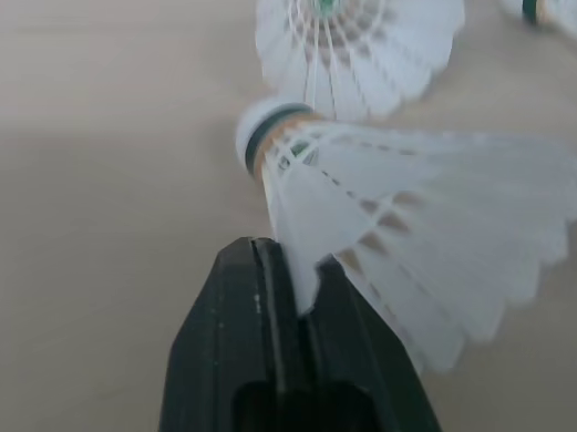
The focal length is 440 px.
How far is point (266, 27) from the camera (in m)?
0.185
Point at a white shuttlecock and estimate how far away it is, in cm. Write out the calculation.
Position in the image: (359, 19)
Edge pixels: (256, 32), (456, 32)
Span in pixels = 456 − 256 = 200 px
Physical span ≈ 7.9 cm
Depth = focal length × physical span / span in pixels = 440 × 7.9 / 200 = 17.4 cm
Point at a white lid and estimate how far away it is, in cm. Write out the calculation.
Position in the image: (264, 109)
Edge pixels: (236, 147), (286, 97)
Span in pixels = √((286 − 236)² + (147 − 97)²) = 71 px
Physical span ≈ 2.2 cm
Depth = focal length × physical span / span in pixels = 440 × 2.2 / 71 = 13.6 cm
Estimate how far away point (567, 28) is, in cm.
17.6
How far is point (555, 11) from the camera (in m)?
0.179
